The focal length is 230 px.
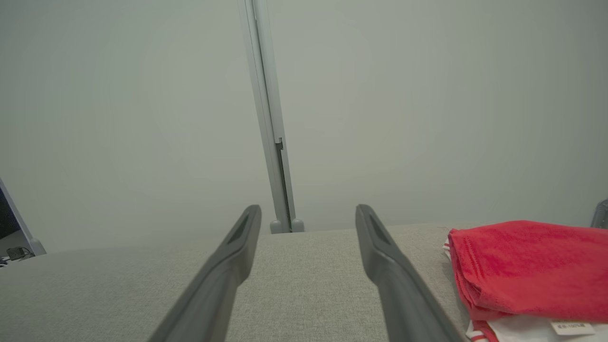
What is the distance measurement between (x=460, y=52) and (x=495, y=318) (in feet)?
2.004

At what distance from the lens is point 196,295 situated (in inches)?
2.49

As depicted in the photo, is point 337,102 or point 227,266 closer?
point 227,266

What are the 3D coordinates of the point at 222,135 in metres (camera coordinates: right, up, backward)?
(-0.235, 0.157, -0.674)

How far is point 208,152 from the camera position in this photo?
69.3 centimetres

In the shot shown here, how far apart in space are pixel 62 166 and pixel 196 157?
478mm

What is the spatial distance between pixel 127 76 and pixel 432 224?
85.0 cm

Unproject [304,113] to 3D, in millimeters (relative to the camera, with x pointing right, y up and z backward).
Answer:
(3, 206, -634)

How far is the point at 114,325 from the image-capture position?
0.251 m

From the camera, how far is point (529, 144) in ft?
1.989

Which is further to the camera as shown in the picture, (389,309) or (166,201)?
(166,201)

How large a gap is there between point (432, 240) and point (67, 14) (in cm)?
104.1

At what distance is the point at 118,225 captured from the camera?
0.803 m

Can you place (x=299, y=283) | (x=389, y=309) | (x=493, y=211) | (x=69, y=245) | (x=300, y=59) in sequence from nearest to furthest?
(x=389, y=309)
(x=299, y=283)
(x=300, y=59)
(x=493, y=211)
(x=69, y=245)

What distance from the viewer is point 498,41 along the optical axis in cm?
53.8

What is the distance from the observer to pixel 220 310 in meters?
0.064

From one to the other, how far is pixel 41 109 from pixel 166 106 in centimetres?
42.7

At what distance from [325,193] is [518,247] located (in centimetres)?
49.6

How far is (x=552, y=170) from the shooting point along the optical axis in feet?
2.040

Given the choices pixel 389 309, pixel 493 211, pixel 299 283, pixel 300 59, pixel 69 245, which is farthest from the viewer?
pixel 69 245

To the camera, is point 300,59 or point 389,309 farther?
point 300,59

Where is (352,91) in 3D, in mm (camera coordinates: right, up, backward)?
(128, 254, -606)

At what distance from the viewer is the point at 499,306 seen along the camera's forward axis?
0.190 m
